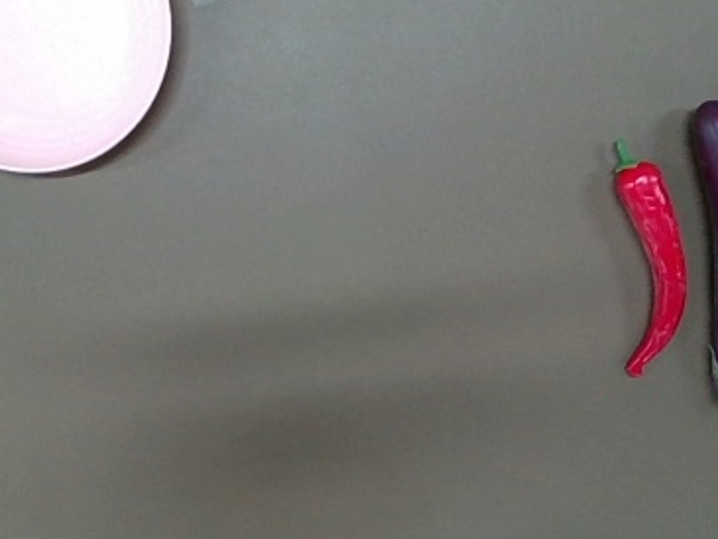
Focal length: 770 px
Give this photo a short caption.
Vegetables and a plate on a grey surface
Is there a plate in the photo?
Yes, there is.
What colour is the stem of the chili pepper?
Green
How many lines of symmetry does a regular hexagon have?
A regular hexagon has six lines of symmetry.
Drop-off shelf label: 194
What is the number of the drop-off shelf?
194
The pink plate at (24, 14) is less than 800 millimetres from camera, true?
yes
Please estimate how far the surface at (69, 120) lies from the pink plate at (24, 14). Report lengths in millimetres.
Looks like 77 millimetres.
